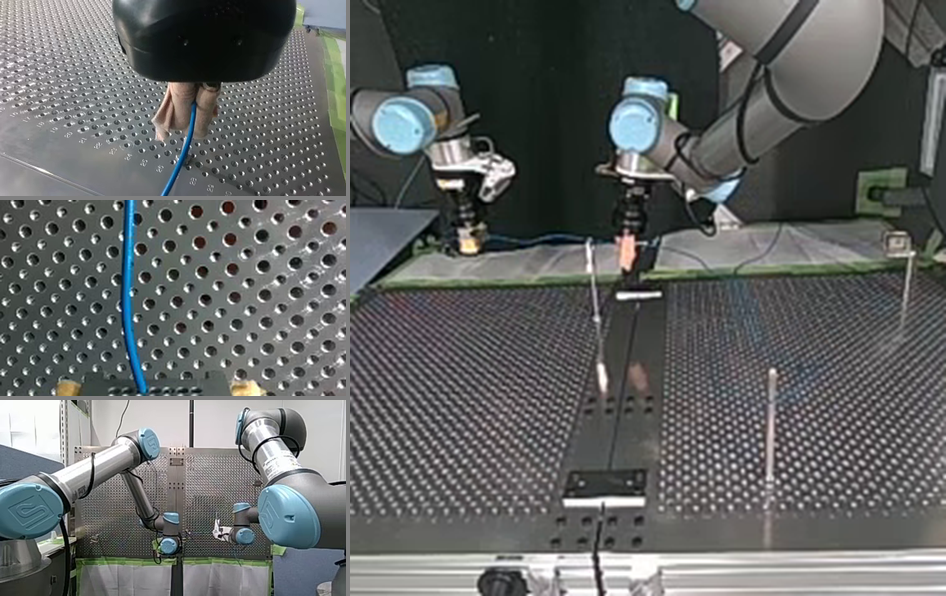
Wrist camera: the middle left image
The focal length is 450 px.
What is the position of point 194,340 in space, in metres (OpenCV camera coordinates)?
(0.016, 0.032, 0.333)

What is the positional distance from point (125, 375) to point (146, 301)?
0.064m

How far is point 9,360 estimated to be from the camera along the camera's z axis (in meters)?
0.359

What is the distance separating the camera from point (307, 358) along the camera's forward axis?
0.323 m

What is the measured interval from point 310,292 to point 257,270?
38 millimetres

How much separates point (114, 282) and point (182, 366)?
0.266ft

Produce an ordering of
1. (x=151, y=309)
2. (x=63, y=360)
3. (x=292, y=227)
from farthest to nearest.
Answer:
1. (x=63, y=360)
2. (x=151, y=309)
3. (x=292, y=227)

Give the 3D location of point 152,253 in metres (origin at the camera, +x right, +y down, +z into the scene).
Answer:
(-0.014, -0.030, 0.311)

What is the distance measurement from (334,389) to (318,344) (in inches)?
1.51

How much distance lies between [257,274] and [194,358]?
78mm

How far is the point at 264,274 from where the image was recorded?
30.6 cm

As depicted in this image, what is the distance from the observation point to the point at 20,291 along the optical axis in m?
0.335

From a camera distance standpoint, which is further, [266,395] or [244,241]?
[266,395]

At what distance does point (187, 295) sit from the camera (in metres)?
0.319

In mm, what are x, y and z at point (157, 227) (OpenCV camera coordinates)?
(-11, -46, 305)

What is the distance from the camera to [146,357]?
340 mm

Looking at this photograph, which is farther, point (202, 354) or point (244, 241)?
point (202, 354)

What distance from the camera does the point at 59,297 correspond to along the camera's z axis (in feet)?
1.105

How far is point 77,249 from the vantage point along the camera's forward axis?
1.041 ft

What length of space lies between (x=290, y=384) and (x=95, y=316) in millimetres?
152

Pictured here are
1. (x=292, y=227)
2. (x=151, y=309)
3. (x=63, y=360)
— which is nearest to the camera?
(x=292, y=227)

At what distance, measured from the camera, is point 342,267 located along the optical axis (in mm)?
298

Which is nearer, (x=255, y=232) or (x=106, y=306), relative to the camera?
(x=255, y=232)
